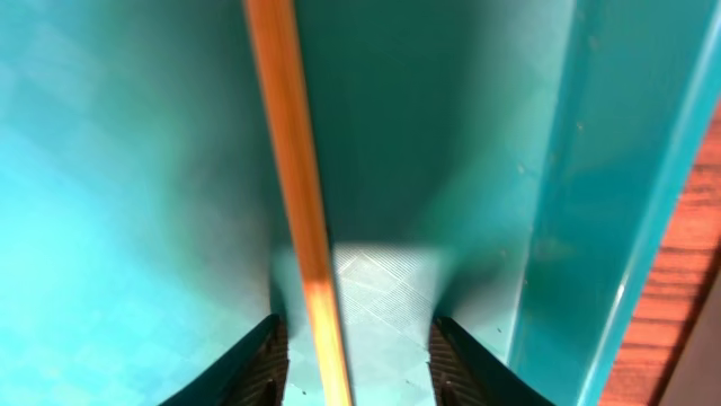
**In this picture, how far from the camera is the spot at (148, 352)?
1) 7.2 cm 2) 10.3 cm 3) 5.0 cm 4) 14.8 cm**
2

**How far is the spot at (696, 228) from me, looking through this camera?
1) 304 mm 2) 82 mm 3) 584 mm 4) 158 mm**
2

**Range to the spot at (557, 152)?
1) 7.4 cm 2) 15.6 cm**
1

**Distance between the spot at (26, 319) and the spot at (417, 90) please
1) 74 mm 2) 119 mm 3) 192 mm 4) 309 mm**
2

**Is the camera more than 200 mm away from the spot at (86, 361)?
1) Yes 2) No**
2

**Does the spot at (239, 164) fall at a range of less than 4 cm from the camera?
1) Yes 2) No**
2

